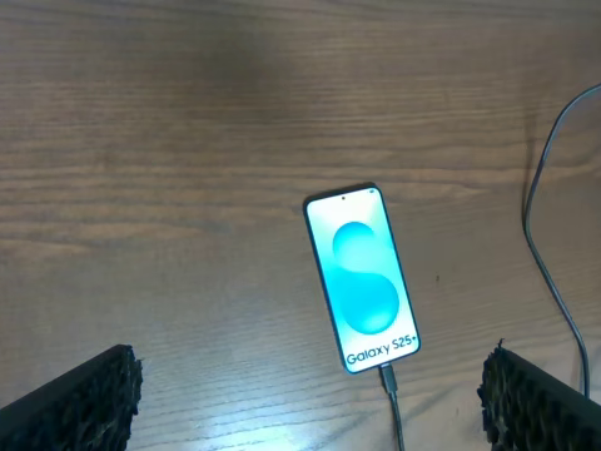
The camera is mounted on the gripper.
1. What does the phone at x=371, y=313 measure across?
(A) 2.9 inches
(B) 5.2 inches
A
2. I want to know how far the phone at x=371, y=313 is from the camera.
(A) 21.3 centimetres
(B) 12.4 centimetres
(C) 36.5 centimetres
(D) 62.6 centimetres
C
